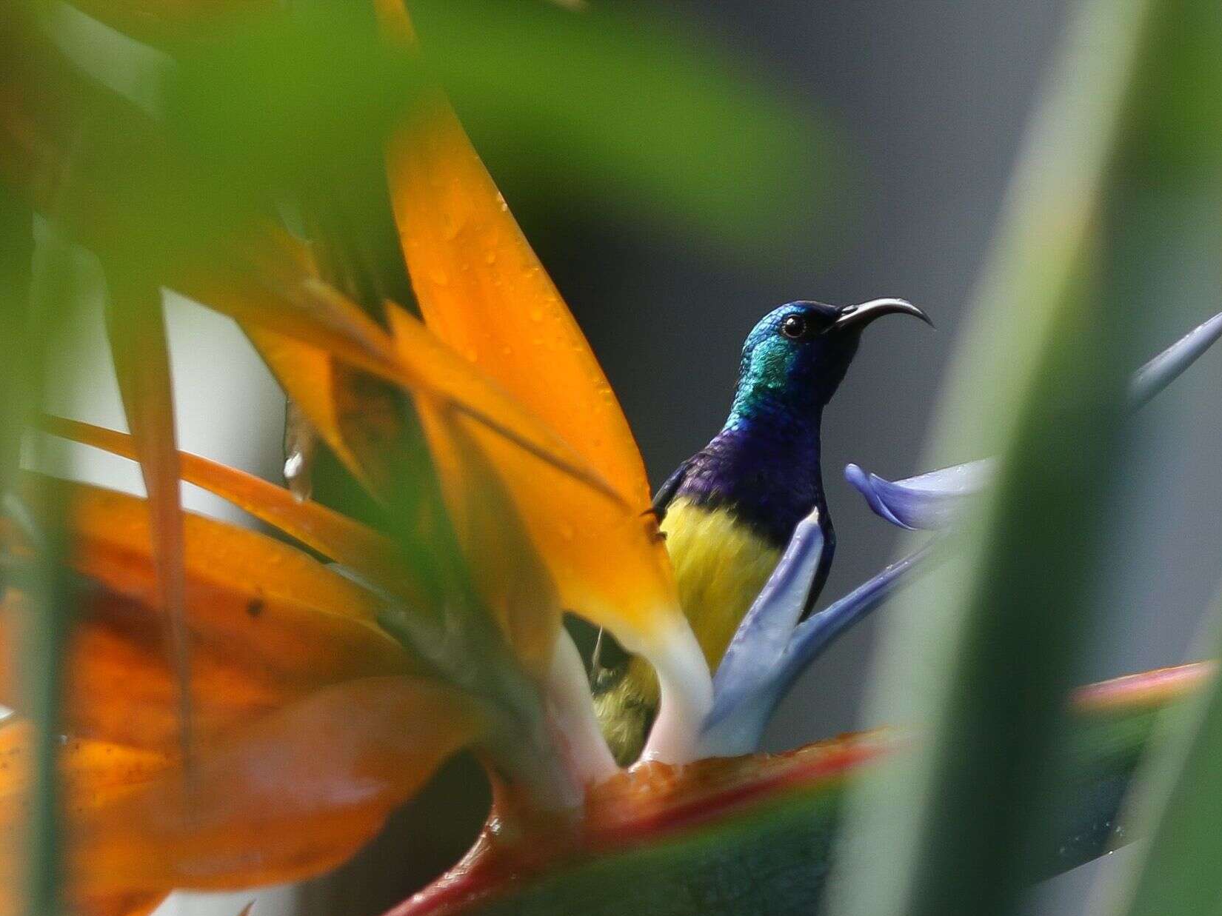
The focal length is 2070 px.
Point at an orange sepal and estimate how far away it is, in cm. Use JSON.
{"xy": [218, 805], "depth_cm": 28.9}
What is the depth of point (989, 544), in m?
0.178
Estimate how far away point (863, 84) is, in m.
0.445
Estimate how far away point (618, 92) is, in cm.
16.2
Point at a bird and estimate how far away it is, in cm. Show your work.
Pixel: (745, 498)
Edges: (613, 753), (840, 307)
Size in pixels = √((840 - 613)² + (753 - 307)²) = 500 px
Physical size ≈ 8.6 cm
Depth = focal length × physical size / size in pixels = 2070 × 8.6 / 500 = 35.6 cm
